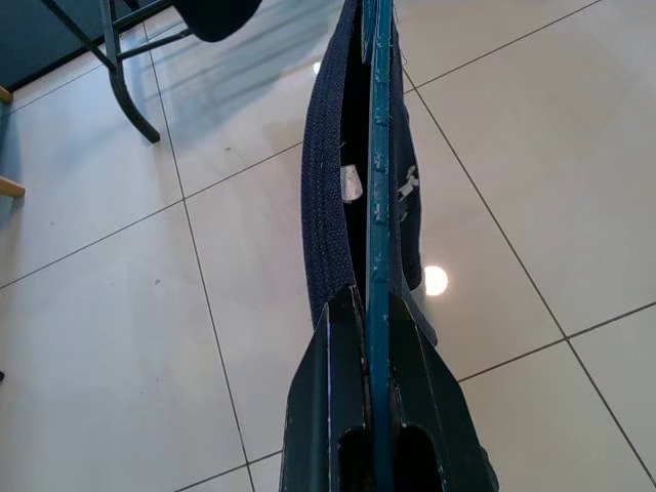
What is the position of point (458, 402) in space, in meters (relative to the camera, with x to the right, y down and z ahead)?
(0.022, 0.027, 0.067)

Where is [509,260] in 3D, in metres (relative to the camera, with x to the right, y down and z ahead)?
(0.300, 0.040, 0.668)

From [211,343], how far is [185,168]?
39.1 centimetres

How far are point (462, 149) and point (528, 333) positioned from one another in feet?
1.139

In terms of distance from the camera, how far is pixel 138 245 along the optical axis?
0.871 metres

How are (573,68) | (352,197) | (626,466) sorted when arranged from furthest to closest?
(573,68), (626,466), (352,197)

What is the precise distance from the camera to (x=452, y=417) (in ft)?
0.211

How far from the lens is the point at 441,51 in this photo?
0.838 m

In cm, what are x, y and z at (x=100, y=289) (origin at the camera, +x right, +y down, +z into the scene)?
(-47.9, 11.4, 87.2)

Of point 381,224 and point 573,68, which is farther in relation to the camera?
point 573,68

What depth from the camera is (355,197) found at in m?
0.122

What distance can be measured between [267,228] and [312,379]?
74.0 centimetres

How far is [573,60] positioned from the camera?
2.580ft

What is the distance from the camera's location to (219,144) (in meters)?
0.899

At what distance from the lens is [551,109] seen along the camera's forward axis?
2.519ft

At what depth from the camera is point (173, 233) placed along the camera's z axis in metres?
0.850

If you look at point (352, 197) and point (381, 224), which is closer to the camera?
point (381, 224)

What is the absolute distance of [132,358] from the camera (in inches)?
31.10

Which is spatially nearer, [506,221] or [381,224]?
[381,224]

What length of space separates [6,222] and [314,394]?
128.9 centimetres

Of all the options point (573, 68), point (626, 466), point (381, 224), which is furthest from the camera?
point (573, 68)

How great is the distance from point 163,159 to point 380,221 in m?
0.937

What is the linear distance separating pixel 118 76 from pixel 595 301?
3.621 ft
